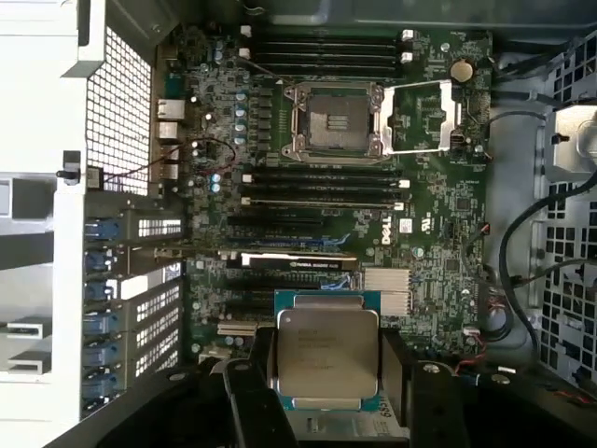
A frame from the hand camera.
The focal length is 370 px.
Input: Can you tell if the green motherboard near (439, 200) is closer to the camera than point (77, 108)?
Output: nope
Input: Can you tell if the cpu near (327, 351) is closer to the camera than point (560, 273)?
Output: yep
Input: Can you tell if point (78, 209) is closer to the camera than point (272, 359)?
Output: nope
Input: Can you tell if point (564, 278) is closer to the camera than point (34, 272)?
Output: yep
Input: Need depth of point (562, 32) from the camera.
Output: 34.7cm
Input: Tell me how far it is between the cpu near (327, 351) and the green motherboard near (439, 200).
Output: 24.2cm
